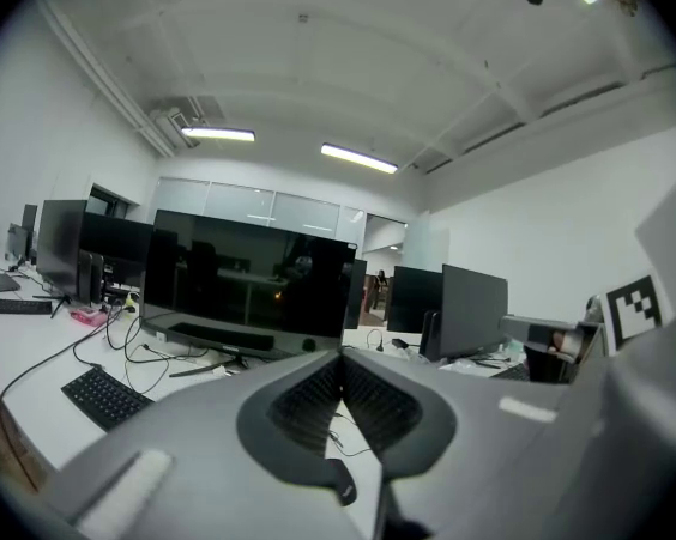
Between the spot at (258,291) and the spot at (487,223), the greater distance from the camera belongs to the spot at (487,223).
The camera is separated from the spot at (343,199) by 10 ft.
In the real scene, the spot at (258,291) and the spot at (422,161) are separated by 13 ft, point to point.
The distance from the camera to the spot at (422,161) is 10 ft.
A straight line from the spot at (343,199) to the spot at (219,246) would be 9 ft long.
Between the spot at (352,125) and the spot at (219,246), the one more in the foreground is the spot at (219,246).
